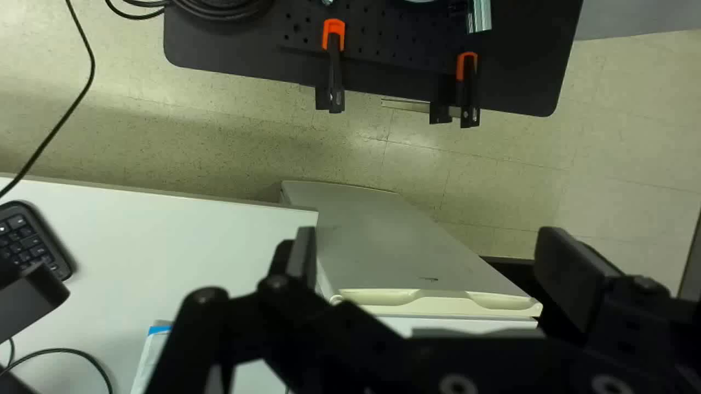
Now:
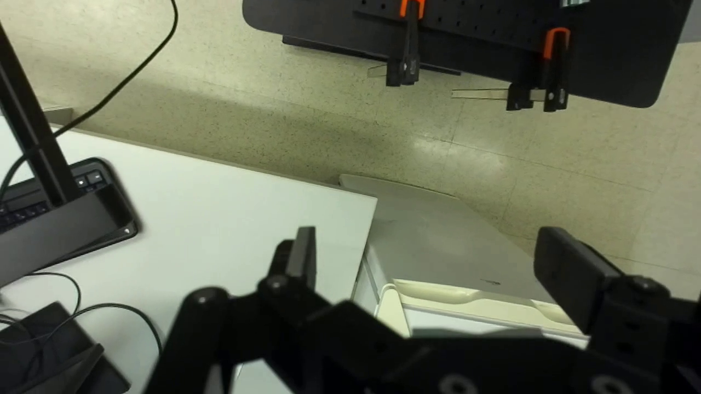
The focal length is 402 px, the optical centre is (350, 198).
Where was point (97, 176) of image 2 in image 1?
[20, 220]
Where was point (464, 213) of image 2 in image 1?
[404, 209]
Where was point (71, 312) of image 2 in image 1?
[5, 364]
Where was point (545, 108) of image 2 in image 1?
[462, 124]
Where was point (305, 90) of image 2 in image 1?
[237, 100]
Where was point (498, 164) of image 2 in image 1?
[432, 158]
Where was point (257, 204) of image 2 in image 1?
[199, 230]
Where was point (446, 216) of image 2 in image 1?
[387, 214]
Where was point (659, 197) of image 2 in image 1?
[574, 175]
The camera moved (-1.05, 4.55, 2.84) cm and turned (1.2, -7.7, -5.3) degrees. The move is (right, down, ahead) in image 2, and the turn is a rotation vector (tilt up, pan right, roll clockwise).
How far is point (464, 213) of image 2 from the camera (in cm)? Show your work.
In image 1: (404, 209)
Lens distortion: small
Without the rotation = (404, 209) rotated by (-1.2, 7.7, 5.3) degrees = (459, 225)
Parallax in y = 225 - 213 = 12 px
Pixels from centre = 225 - 198 = 27 px
Depth = (focal length * move down - pixels from centre * move ahead) / parallax = (402 * 4.55 - 27 * 2.84) / 12 = (1829.1 - 76.68) / 12 = 1752.42 / 12 = 146.0 cm
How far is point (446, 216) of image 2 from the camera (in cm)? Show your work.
In image 1: (387, 214)
Lens distortion: small
Without the rotation = (387, 214) rotated by (-1.2, 7.7, 5.3) degrees = (440, 229)
Parallax in y = 229 - 216 = 13 px
Pixels from centre = 229 - 198 = 31 px
Depth = (focal length * move down - pixels from centre * move ahead) / parallax = (402 * 4.55 - 31 * 2.84) / 13 = (1829.1 - 88.04) / 13 = 1741.06 / 13 = 133.9 cm
